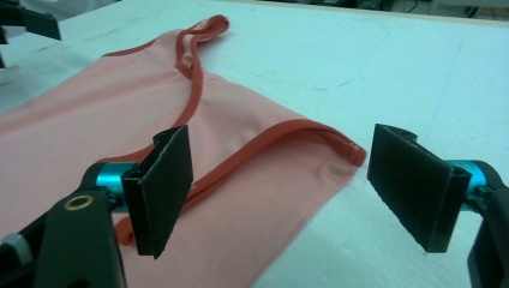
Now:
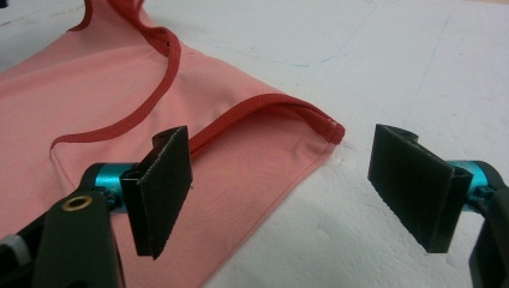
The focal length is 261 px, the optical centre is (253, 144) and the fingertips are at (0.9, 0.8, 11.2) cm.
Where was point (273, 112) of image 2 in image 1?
[297, 137]
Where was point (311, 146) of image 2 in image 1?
[334, 168]
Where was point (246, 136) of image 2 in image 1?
[272, 158]
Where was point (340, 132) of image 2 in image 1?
[361, 155]
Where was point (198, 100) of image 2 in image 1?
[224, 125]
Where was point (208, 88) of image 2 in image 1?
[233, 113]
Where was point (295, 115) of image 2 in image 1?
[319, 140]
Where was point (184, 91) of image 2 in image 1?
[209, 116]
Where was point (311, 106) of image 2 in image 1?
[333, 130]
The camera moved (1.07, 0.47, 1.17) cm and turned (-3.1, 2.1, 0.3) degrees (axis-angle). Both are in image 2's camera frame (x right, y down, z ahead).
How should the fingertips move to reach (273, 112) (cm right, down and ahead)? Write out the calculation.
Same point in image 1: (297, 137)
Lens distortion: small, but the point shifts too little to triangulate reliably
Depth by eye ≈ 16.8 cm
Right of the camera = (x − centre x) × depth ÷ focal length = (273 − 253) × 16.8 ÷ 261 = 1.3 cm
Down from the camera = (y − centre y) × depth ÷ focal length = (112 − 144) × 16.8 ÷ 261 = -2.1 cm
From the fingertips = (right, down, depth) − fingertips = (1.3, -2.1, 16.8) − (0.9, 0.8, 11.2) = (0.4, -2.9, 5.6) cm
Between the fingers? no
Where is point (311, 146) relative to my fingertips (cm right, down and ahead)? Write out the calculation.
Same point in image 1: (334, 168)
Lens distortion: small
Corrected for the turn = (334, 168) rotated by (3.1, -2.1, -0.3) degrees = (323, 153)
Shift in x = 323 − 311 = 12 px
Pixels from centre = 323 − 253 = 70 px
Depth = (focal length × move right − pixels from centre × move ahead) ÷ shift = (261 × 1.07 − 70 × 1.17) ÷ 12 = (279.27 − 81.9) ÷ 12 = 197.37 ÷ 12 = 16.4 cm
Right of the camera = (x − centre x) × depth ÷ focal length = (311 − 253) × 16.4 ÷ 261 = 3.6 cm
Down from the camera = (y − centre y) × depth ÷ focal length = (146 − 144) × 16.4 ÷ 261 = 0.1 cm
From the fingertips = (right, down, depth) − fingertips = (3.6, 0.1, 16.4) − (0.9, 0.8, 11.2) = (2.7, -0.7, 5.2) cm
Between the fingers? no
